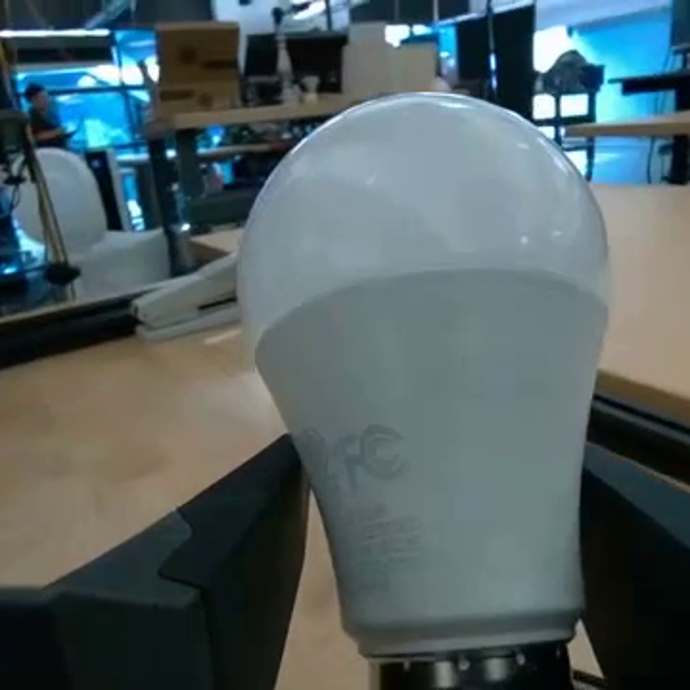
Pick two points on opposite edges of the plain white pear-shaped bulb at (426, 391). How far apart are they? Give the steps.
Actual span ≈ 4.5 cm
Edges: (269, 391), (593, 391)
Apparent span = 593 - 269 = 324 px
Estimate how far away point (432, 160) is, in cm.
8.0
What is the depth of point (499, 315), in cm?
7.6
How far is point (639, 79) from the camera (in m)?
2.229
